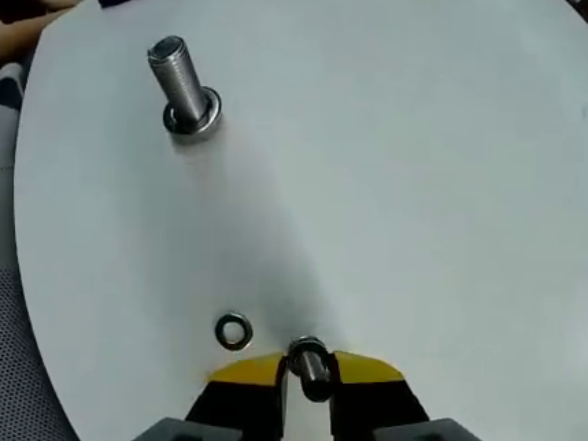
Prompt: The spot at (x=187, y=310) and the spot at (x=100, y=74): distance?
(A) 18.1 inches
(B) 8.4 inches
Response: (B)

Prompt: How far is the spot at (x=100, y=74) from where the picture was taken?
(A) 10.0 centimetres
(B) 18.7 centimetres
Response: (B)

